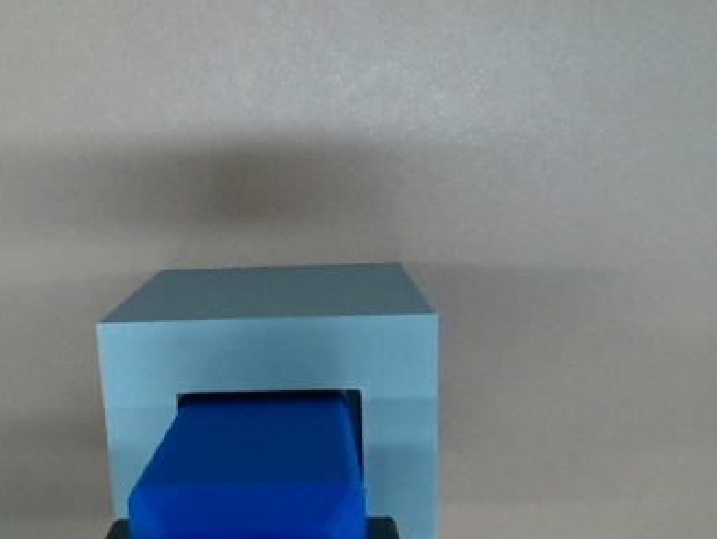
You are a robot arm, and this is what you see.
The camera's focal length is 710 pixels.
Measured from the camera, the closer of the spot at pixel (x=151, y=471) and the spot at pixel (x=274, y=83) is the spot at pixel (x=151, y=471).
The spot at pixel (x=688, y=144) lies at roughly 26.1 centimeters from the camera.
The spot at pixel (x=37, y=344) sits 25.6 centimeters from the camera.
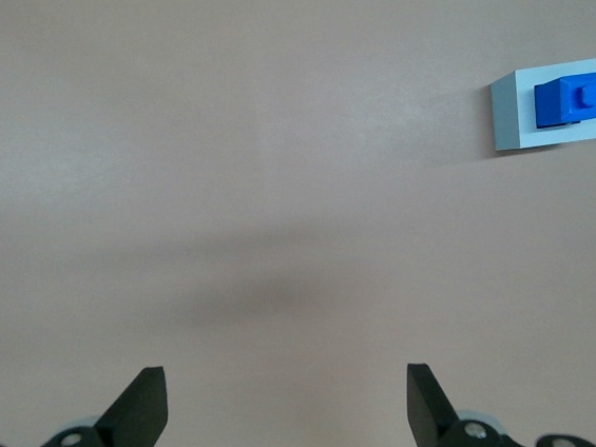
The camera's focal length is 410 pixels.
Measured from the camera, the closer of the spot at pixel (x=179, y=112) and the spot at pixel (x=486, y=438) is the spot at pixel (x=486, y=438).
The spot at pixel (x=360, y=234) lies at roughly 57.7 centimeters from the camera.
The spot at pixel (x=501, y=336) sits 57.5 centimeters from the camera.
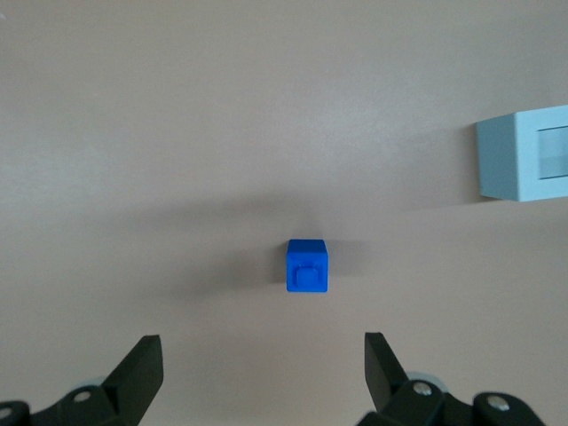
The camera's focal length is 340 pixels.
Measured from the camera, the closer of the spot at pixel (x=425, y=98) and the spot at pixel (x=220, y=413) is the spot at pixel (x=425, y=98).
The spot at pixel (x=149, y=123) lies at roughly 42.4 centimeters from the camera.
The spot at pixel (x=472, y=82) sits 39.9 centimeters from the camera.
